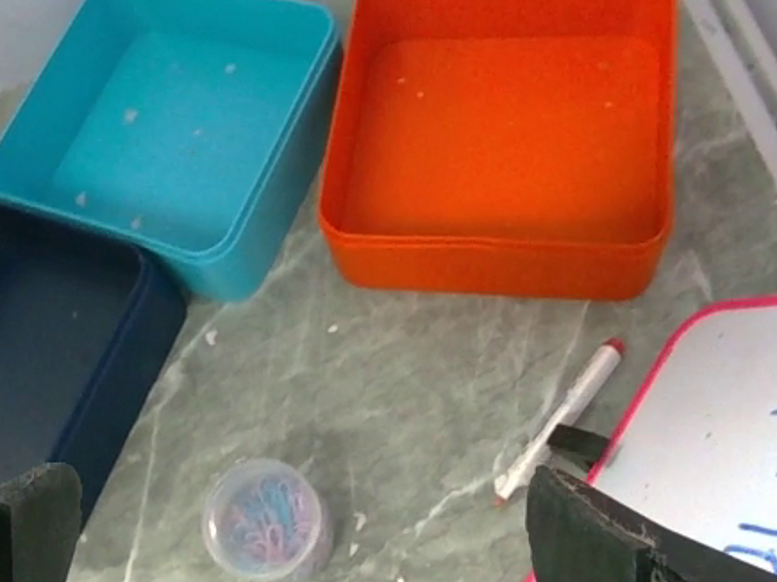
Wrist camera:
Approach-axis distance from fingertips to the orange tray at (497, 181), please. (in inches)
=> Around 12.5 in to go.
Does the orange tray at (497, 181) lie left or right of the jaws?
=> Pretty sure it's right.
